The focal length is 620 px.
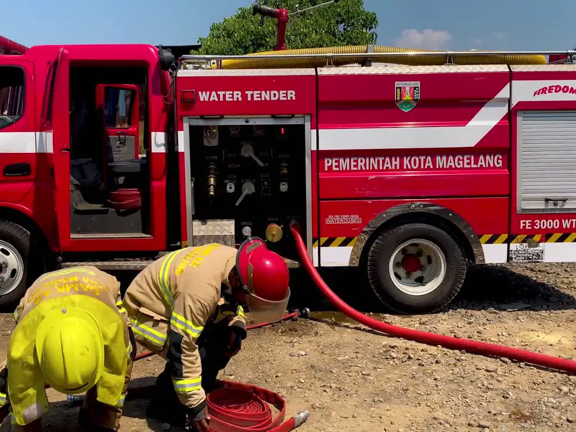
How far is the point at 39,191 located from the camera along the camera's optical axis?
6015mm

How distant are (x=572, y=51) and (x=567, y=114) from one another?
627 millimetres

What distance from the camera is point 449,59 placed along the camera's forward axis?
6.07 meters

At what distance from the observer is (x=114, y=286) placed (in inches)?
136

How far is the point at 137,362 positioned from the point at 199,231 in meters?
1.59

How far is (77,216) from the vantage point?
6190 millimetres

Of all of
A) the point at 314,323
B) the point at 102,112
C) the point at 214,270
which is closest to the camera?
the point at 214,270

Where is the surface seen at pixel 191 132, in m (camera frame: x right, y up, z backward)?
(-0.96, 0.83, -6.16)

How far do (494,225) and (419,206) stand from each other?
761 mm

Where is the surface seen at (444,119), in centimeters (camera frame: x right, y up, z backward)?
(149, 92, -596)

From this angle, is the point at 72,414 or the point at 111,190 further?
the point at 111,190

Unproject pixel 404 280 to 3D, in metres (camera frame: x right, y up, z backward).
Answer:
(1.15, -0.64, -6.21)

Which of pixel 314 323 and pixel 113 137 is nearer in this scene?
pixel 314 323

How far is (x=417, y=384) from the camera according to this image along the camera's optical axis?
4.41m

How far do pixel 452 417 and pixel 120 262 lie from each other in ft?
11.4

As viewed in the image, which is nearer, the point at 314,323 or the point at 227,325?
the point at 227,325

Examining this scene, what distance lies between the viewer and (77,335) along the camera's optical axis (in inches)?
108

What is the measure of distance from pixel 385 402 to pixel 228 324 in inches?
47.0

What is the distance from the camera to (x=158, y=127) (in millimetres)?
6012

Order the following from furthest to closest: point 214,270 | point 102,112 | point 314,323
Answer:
1. point 102,112
2. point 314,323
3. point 214,270

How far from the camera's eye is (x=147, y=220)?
20.7ft

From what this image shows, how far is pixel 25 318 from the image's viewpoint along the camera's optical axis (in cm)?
290

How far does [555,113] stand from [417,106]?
4.32ft
